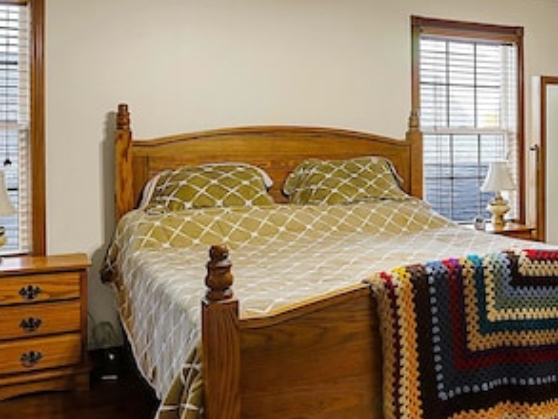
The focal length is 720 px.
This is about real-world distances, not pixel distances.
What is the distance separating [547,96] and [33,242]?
361 cm

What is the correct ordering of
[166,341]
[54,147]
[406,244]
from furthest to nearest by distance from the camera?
[54,147], [406,244], [166,341]

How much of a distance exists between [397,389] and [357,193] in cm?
217

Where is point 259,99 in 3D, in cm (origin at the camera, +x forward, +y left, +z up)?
(454, 11, 69)

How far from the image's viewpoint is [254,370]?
84.0 inches

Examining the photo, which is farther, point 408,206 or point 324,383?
point 408,206

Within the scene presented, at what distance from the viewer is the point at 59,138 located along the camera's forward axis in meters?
4.19

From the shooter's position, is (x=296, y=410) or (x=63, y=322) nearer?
(x=296, y=410)

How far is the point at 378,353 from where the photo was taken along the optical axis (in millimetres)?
2269

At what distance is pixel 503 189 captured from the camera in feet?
15.0

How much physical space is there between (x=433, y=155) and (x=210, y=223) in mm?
2010

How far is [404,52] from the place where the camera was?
486cm

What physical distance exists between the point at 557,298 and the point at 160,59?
2806 mm

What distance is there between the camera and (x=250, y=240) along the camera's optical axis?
3792 mm

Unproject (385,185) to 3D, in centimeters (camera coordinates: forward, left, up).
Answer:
(443, -67, 15)

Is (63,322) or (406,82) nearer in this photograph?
(63,322)

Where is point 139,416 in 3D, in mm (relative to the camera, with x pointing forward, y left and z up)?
(3447, 596, -908)

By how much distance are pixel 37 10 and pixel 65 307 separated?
1604 millimetres

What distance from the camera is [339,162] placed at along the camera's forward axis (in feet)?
14.7

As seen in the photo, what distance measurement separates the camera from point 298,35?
4595 millimetres

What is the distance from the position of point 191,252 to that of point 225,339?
5.08 ft

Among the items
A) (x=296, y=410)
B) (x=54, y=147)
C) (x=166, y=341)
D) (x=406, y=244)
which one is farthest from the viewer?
(x=54, y=147)

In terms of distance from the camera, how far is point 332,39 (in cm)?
468
